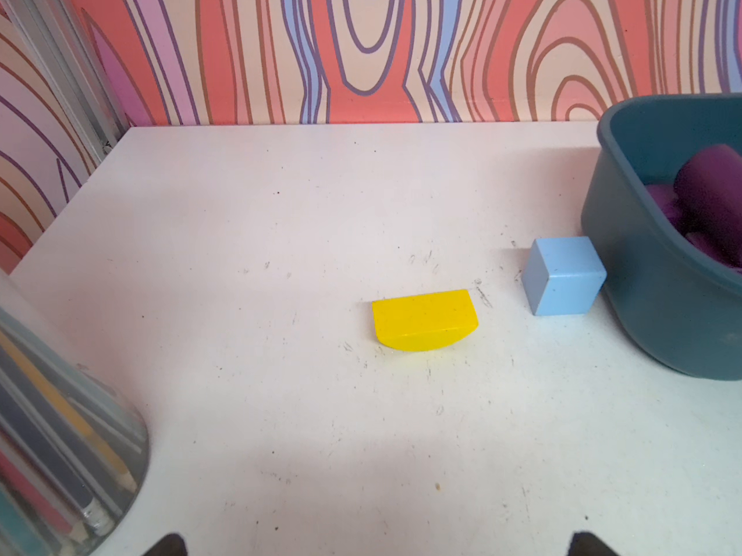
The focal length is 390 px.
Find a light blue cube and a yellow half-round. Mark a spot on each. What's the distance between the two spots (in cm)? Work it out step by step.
Light blue cube: pixel (563, 274), depth: about 19.8 cm
Yellow half-round: pixel (423, 319), depth: about 20.2 cm
Offset across the image: about 7.3 cm
Depth offset = 20.2 - 19.8 = 0.4 cm
Distance = sqrt(offset across the image^2 + depth offset^2) = sqrt(7.3^2 + 0.4^2) = 7.3 cm
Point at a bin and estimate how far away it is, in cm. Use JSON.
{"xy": [692, 319], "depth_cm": 16.6}
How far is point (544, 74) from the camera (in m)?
0.368
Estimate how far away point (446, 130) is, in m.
0.351
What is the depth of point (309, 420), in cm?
18.8
